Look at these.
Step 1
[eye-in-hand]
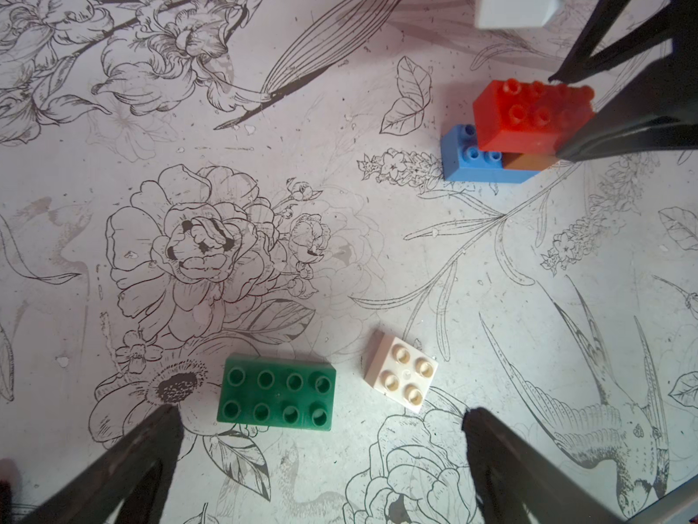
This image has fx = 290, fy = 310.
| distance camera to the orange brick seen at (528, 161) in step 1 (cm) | 20.7 |
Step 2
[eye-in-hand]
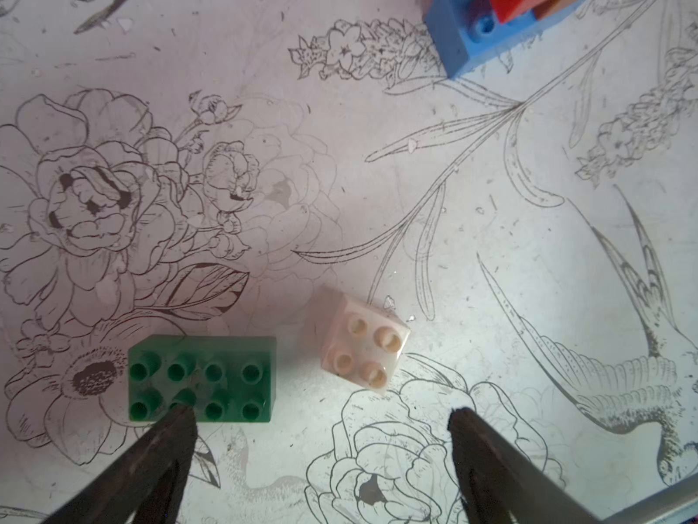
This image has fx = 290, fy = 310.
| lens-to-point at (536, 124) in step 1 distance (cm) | 17.6 |
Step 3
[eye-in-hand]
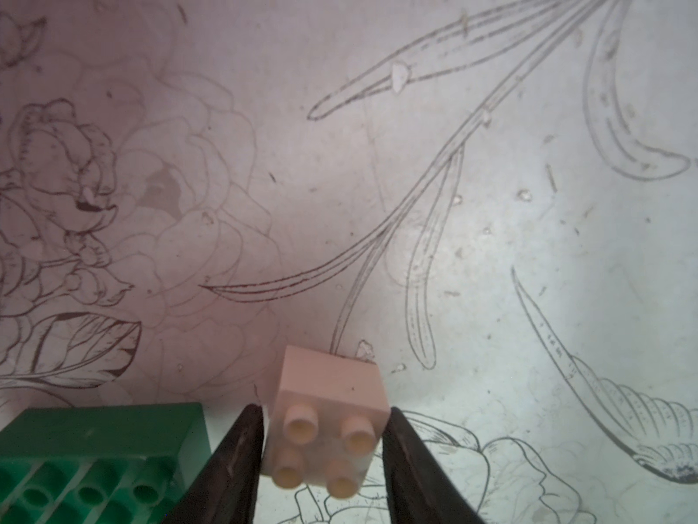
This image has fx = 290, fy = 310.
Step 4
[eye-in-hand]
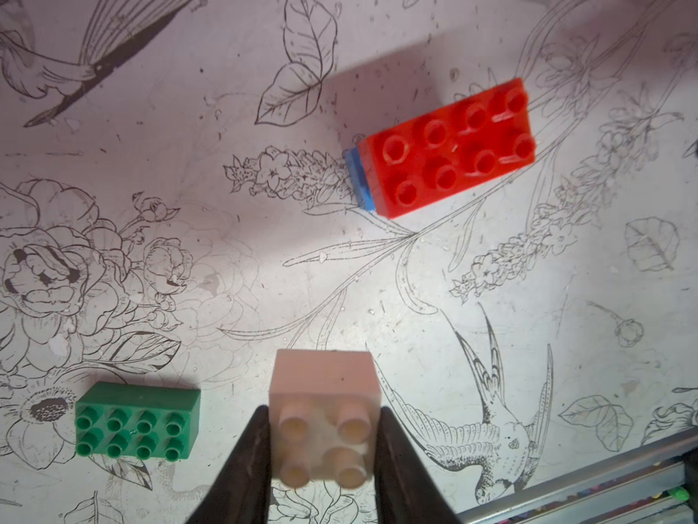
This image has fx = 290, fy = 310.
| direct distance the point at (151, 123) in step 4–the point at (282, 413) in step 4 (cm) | 15.5 |
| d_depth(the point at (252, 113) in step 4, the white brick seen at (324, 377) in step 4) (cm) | 6.8 |
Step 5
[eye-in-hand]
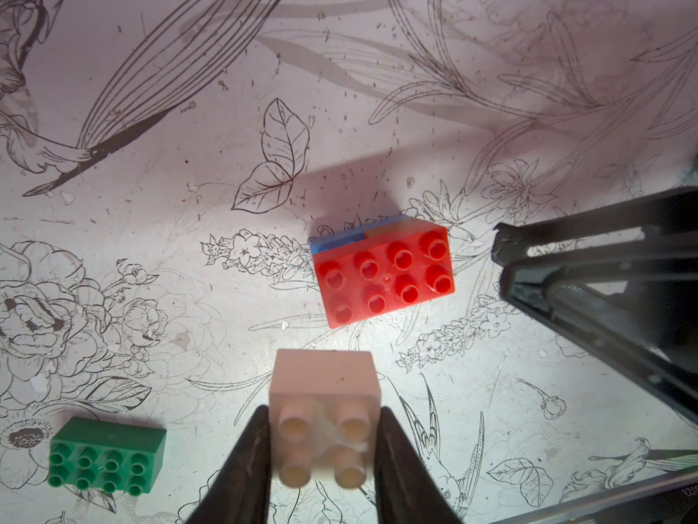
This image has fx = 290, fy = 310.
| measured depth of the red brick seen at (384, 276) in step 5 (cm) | 13.9 |
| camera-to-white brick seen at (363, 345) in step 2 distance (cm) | 13.3 |
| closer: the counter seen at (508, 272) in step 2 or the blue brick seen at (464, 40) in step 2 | blue brick |
